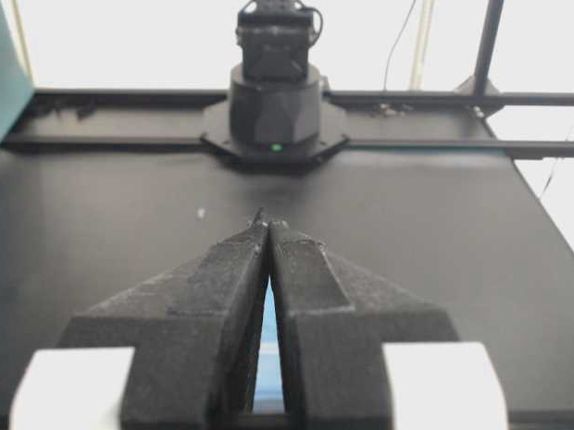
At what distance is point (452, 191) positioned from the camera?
69.9 cm

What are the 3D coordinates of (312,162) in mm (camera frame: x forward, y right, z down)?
(748, 32, -67)

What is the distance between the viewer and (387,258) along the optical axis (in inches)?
22.84

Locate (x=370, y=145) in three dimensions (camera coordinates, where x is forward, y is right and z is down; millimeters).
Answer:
(793, 113, -93)

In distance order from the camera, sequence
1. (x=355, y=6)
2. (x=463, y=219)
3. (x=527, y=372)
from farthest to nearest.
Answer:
(x=355, y=6)
(x=463, y=219)
(x=527, y=372)

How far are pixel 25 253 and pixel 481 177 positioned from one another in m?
0.53

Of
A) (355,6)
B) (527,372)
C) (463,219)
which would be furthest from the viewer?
(355,6)

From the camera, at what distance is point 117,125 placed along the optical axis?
2.772 feet

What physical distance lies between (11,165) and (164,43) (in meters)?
0.49

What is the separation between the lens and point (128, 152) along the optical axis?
0.77 metres

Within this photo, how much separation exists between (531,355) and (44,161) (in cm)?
60.1

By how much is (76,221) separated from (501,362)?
43.8cm

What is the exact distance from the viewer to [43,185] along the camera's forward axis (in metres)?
0.69

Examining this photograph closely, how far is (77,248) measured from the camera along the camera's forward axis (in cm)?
58.1

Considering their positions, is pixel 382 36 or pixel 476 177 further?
pixel 382 36

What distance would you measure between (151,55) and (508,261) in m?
0.82

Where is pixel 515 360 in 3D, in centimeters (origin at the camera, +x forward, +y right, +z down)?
(46.5, 18.0, 11.4)

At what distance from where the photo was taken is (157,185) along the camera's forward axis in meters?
0.70

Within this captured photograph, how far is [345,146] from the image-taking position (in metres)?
0.78

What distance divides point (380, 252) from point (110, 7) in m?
0.78

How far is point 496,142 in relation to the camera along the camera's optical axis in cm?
79.8

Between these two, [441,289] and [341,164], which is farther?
[341,164]

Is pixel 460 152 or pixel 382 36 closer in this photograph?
pixel 460 152
